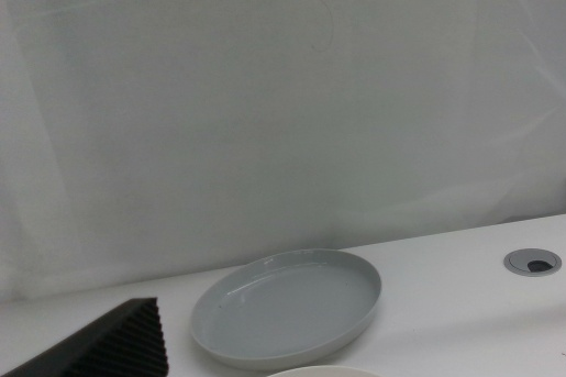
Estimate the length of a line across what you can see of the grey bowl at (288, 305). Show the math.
Physical size ≈ 18.2 cm
Edges: (191, 329), (380, 291)
Size in the image = √((380 - 191)² + (329 - 291)²) = 193 px
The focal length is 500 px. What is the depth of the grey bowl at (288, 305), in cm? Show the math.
Depth = focal length · physical size / size in the image = 500 · 18.2 / 193 = 47.2 cm
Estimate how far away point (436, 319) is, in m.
0.453
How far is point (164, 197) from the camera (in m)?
0.584
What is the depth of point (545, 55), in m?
0.596
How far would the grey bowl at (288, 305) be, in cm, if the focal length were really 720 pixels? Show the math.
Depth = focal length · physical size / size in the image = 720 · 18.2 / 193 = 67.9 cm
